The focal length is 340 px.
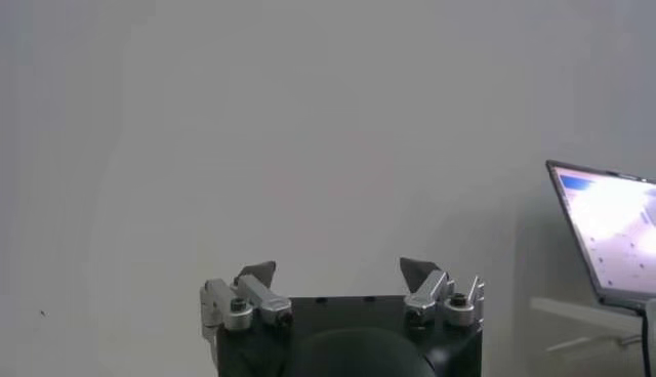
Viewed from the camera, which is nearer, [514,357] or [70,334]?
[70,334]

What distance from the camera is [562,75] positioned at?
708mm

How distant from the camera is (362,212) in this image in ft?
1.912

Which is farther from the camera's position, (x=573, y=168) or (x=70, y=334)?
(x=573, y=168)

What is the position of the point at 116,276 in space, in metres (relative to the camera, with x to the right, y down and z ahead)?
(-0.311, 0.121, 0.487)

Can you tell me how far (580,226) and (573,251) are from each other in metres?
0.164

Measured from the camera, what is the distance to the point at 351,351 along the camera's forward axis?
0.124 metres

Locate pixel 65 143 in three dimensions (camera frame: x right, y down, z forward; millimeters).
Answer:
(-380, -69, 480)

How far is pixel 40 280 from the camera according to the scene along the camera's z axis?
465mm

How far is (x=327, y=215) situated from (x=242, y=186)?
0.145m

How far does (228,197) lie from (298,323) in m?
0.409

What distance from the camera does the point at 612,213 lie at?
0.594 metres

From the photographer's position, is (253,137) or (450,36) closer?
(253,137)

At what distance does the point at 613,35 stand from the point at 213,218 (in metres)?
0.921

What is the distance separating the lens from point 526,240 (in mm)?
658

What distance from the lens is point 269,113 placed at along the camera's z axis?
0.554 meters

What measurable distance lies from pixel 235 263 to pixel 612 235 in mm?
621

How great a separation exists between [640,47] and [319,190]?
0.810 m

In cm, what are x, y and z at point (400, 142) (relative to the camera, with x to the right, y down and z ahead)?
(12.3, -8.9, 60.9)

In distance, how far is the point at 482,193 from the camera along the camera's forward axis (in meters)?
0.644

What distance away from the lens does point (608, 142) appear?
0.725 m
